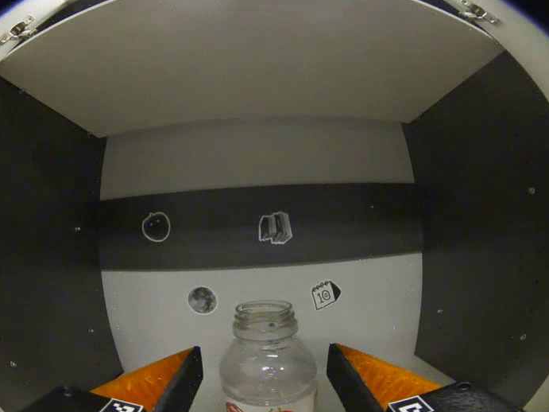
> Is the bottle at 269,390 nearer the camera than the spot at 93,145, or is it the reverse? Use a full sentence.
Of the bottle at 269,390 and the spot at 93,145, the one in front from the camera's view is the bottle at 269,390.
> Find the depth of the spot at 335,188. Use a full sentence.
Measured from the camera, the spot at 335,188 is 14.6 inches away.
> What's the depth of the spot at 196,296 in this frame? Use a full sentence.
The distance between the lens and the spot at 196,296 is 12.8 inches.
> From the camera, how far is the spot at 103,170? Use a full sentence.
The z-distance from the camera to the spot at 103,170 is 13.6 inches.
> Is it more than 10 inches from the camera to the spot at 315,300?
yes
